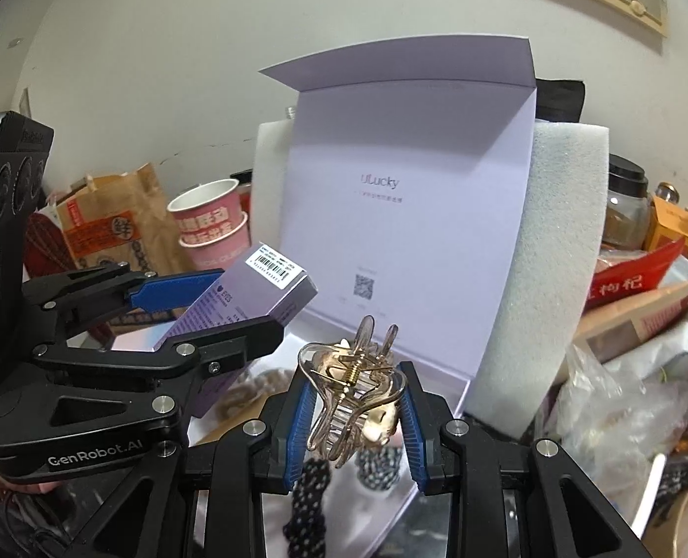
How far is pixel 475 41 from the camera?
4.90 inches

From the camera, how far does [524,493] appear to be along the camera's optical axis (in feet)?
0.18

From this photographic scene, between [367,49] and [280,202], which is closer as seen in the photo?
[367,49]

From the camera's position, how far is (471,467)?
0.06 meters

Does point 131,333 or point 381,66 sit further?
point 131,333

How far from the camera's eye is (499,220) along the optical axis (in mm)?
182

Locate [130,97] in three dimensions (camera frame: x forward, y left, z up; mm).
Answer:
(557, 577, 492)

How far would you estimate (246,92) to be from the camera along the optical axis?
464 millimetres

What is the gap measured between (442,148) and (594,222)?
117mm

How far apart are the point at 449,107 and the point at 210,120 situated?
0.53m

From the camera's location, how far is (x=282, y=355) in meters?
0.33

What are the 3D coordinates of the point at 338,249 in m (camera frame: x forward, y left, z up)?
(0.271, 0.005, 0.026)

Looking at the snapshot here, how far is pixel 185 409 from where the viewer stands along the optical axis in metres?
0.07

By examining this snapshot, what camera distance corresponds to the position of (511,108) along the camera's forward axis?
16.0cm

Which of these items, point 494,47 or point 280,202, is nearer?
point 494,47

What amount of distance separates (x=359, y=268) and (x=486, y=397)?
155 mm
